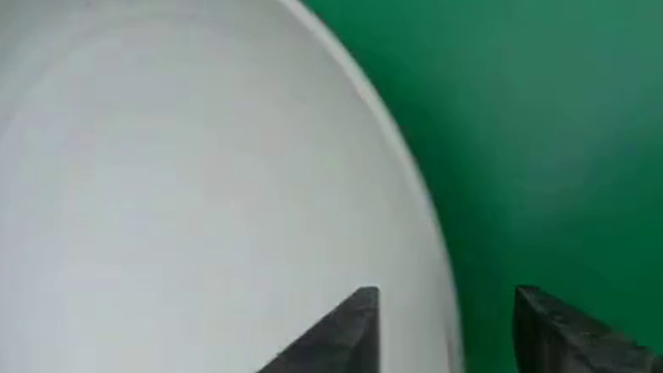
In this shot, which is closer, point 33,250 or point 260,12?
point 260,12

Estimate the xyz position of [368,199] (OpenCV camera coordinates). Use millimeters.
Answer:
(9, 3, 127)

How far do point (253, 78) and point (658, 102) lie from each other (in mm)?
93

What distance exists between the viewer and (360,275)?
13.0cm

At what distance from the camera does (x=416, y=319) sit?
0.122 metres

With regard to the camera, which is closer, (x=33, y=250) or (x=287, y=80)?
(x=287, y=80)

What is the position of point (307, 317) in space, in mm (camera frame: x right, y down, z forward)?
(-6, 34, 142)

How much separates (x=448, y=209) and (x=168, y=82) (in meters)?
0.083

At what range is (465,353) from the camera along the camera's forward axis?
0.410 feet

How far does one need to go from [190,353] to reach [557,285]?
10.5 centimetres

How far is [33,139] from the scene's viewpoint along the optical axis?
18.3 centimetres

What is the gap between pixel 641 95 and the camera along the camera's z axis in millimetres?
106

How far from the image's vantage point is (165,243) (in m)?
0.164

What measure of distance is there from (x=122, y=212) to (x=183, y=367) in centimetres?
4.9

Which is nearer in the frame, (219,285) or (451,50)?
(451,50)

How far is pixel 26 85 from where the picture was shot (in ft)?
0.581

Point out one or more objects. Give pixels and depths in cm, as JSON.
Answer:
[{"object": "pale plate", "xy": [141, 202], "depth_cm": 16.7}]

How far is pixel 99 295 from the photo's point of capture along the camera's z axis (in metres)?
0.179
